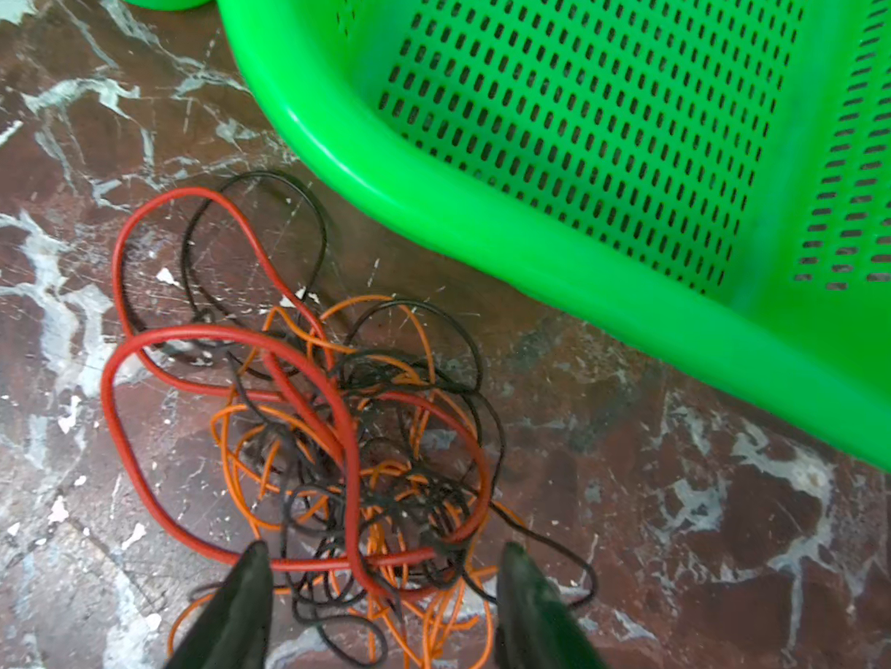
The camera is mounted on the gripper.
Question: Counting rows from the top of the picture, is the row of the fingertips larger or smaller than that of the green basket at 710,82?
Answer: The row number is larger for the fingertips.

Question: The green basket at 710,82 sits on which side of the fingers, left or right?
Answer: right

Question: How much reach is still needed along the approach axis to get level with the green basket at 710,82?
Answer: About 173 mm along the axis.

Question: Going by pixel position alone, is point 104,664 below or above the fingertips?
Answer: Point 104,664 appears below the fingertips in the shot.

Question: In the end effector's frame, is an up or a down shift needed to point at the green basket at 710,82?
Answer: Move the gripper up.

